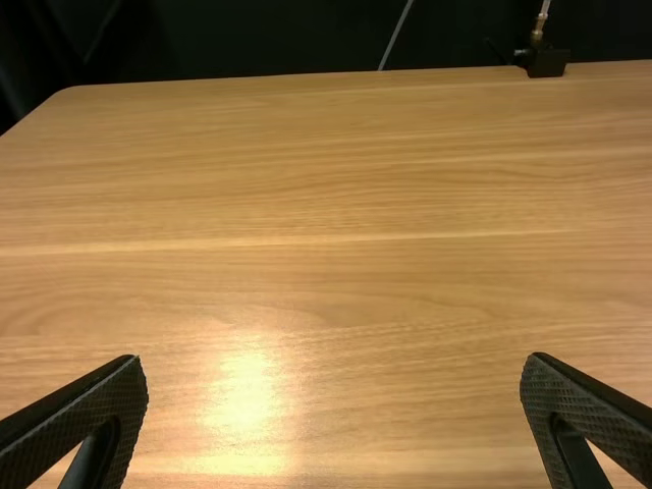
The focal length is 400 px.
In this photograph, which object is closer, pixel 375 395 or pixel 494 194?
pixel 375 395

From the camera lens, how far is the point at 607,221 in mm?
313

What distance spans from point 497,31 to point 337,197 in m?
0.426

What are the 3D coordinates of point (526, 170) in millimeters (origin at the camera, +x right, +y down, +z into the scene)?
(184, -67, 370)

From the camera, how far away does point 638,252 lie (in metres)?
0.287

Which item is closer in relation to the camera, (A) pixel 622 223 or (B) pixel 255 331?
(B) pixel 255 331

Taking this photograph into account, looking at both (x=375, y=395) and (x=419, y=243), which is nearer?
(x=375, y=395)

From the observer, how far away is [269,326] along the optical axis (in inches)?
10.03

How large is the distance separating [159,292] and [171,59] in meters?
0.477

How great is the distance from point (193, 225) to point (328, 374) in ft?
0.585

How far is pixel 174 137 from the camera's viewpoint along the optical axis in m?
0.449

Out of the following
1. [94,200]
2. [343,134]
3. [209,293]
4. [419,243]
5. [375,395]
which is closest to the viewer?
[375,395]

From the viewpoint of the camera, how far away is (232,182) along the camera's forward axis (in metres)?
0.376

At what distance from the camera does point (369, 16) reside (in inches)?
22.45

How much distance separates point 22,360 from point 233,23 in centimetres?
51.7

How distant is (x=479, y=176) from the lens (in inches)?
14.37

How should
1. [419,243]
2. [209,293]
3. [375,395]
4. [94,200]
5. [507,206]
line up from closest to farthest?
[375,395]
[209,293]
[419,243]
[507,206]
[94,200]

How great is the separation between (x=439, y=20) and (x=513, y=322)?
496mm

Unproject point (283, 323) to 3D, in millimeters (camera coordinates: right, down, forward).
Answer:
(-29, 52, 256)

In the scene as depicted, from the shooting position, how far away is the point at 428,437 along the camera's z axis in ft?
0.657

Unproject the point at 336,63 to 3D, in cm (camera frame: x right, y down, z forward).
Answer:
(1.1, -27.5, 61.0)

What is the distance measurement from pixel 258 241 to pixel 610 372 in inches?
9.61

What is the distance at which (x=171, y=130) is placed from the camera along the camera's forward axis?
1.508 ft
